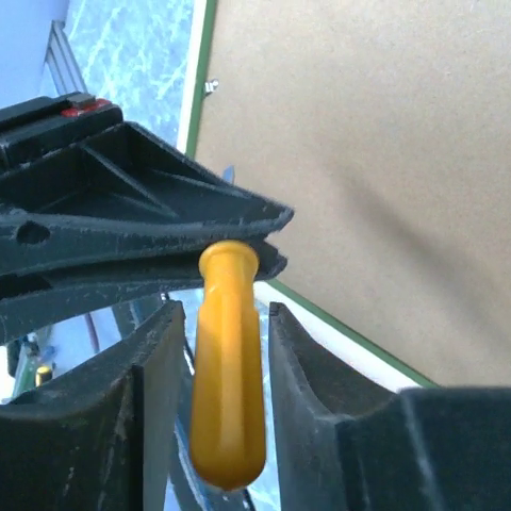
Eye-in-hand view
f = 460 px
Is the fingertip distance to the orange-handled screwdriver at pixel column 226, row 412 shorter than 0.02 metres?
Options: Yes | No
No

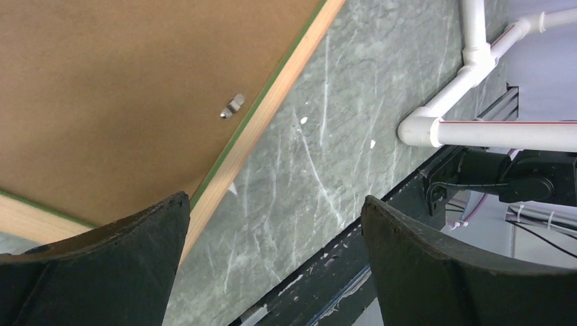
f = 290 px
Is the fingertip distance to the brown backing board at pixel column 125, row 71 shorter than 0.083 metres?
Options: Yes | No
No

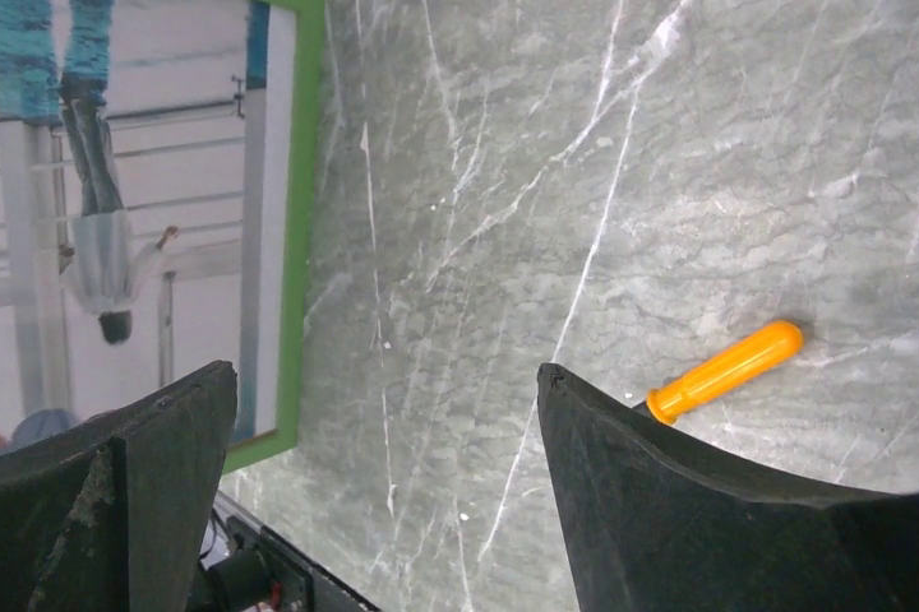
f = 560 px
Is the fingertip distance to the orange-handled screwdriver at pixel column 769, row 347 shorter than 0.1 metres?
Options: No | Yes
No

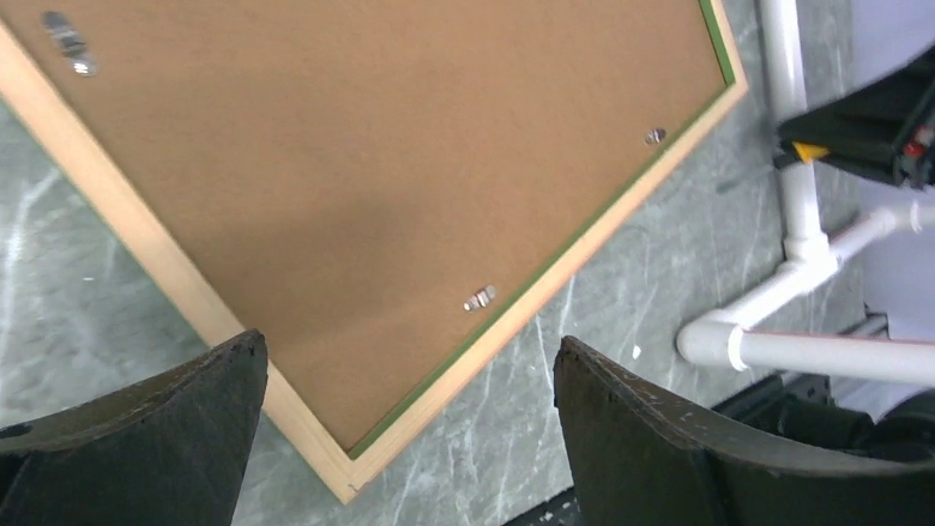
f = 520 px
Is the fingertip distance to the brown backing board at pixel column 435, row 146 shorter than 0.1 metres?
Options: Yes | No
No

